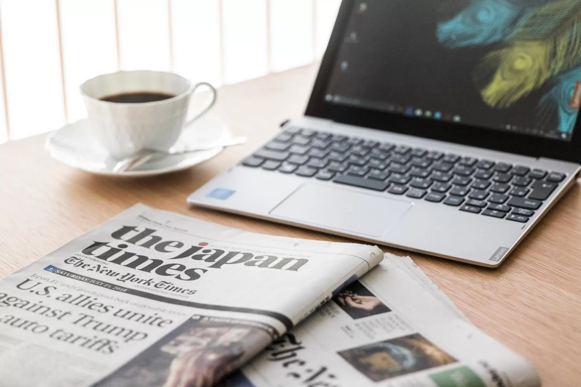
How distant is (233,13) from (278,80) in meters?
0.95

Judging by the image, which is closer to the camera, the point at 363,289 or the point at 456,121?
the point at 363,289

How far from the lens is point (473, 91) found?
0.79 m

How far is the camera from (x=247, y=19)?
2047 millimetres

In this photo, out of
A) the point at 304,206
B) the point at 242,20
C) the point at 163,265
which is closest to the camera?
the point at 163,265

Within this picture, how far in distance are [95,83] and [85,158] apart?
0.09 meters

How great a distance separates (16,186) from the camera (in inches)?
30.8

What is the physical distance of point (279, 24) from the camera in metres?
2.14

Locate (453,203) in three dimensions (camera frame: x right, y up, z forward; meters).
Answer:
(0.16, -0.01, 0.66)

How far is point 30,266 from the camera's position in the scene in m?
0.57

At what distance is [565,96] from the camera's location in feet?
2.41

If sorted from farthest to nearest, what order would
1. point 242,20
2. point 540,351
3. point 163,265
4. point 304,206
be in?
point 242,20, point 304,206, point 163,265, point 540,351

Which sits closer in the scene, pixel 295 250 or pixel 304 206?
pixel 295 250

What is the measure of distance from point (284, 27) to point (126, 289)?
5.75ft

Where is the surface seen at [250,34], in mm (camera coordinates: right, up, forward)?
(-126, 504, 2082)

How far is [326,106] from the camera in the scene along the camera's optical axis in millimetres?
878

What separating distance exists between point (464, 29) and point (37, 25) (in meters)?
1.21

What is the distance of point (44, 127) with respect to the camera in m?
1.78

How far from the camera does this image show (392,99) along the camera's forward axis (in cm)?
84

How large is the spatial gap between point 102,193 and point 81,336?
1.04ft

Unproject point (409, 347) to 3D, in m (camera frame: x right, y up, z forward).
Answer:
(0.08, -0.11, 0.45)

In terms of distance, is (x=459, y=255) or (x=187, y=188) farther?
(x=187, y=188)

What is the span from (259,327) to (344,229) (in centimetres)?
21
